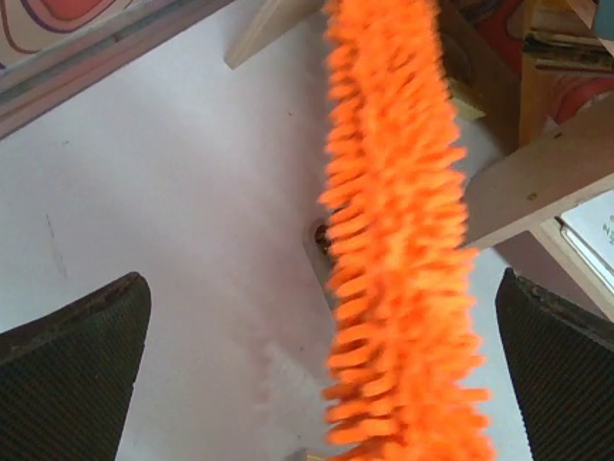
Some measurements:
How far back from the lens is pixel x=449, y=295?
31.8 centimetres
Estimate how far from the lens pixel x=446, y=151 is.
35.6 centimetres
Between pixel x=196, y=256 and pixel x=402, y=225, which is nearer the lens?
pixel x=402, y=225
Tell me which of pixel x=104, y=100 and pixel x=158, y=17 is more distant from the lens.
pixel x=158, y=17
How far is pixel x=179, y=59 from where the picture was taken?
45.5 centimetres
